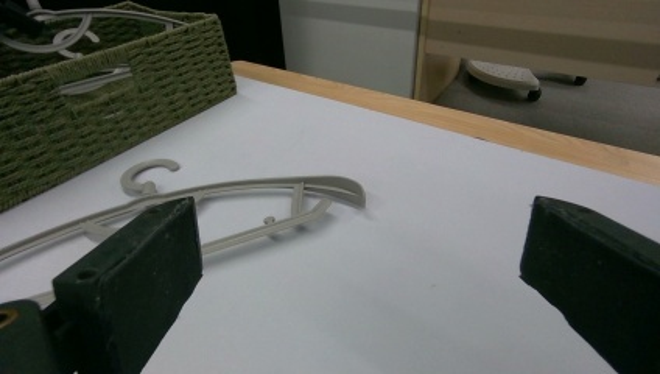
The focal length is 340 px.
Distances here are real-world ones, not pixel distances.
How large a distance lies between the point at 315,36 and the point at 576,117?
1.247 meters

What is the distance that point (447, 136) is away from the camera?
1.346 ft

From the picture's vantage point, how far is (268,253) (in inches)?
11.48

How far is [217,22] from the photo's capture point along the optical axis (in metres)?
0.482

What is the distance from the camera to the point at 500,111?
5.184 feet

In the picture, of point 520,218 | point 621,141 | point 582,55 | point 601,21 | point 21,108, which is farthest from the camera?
point 621,141

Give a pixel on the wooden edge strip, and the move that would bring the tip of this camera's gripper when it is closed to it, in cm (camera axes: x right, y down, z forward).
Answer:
(483, 130), offset (19.3, -8.4, 32.8)

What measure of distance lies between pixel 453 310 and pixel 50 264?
0.342 m

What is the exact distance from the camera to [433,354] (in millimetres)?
218

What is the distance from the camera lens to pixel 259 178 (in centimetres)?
37.4

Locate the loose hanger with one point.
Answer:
(298, 200)

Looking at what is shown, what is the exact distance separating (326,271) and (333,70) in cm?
153.8

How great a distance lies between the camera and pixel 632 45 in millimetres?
1035

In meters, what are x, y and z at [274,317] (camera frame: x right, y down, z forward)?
(-0.039, 0.094, 0.245)

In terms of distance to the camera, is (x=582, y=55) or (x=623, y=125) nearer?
(x=582, y=55)

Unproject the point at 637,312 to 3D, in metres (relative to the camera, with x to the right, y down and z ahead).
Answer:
(0.057, 0.023, 0.062)

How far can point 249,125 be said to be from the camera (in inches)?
18.31

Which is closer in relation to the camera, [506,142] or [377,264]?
[377,264]

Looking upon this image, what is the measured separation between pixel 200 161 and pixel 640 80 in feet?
4.456
